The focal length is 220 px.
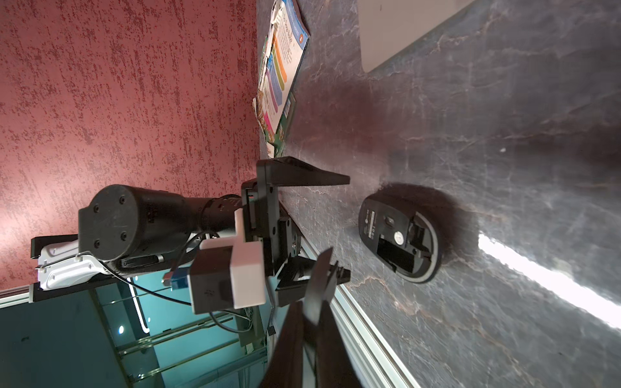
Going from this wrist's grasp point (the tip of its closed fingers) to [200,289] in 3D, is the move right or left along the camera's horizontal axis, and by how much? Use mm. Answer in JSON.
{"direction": "left", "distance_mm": 66}

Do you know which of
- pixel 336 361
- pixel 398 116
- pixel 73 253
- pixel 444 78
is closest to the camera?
pixel 336 361

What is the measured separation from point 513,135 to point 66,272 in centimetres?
51.0

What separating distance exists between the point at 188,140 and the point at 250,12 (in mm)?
391

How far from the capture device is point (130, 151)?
2.036 feet

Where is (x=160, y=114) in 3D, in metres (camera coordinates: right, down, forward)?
(-0.417, -0.200, 0.621)

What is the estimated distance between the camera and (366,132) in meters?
0.248

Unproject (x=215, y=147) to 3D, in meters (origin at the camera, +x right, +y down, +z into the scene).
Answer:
(-0.299, -0.129, 0.716)

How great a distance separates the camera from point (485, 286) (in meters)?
0.155

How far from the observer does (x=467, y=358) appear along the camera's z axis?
17.3cm

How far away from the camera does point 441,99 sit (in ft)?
0.553

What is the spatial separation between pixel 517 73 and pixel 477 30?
0.127ft

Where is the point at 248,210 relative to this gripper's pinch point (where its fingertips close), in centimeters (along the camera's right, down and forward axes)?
(-5.7, -3.2, 11.8)

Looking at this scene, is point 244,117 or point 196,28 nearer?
point 196,28

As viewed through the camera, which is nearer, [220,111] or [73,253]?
[73,253]

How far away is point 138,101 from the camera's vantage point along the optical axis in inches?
23.18

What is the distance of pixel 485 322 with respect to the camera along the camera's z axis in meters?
0.158

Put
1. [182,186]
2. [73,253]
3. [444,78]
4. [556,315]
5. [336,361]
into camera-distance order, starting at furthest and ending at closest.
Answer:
[182,186] > [73,253] > [444,78] > [556,315] > [336,361]

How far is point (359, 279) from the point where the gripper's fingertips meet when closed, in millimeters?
219

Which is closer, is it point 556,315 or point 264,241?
point 556,315

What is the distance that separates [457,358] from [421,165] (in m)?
0.152

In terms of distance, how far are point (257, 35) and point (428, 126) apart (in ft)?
1.999

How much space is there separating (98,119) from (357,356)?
0.774 meters

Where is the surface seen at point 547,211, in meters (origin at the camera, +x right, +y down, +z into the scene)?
(0.136, 0.012, 0.122)

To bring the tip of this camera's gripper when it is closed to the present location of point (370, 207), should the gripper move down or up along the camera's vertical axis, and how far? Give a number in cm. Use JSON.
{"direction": "up", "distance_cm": 3.5}

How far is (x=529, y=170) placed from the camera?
5.00 inches

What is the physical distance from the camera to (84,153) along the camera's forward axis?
57.8 centimetres
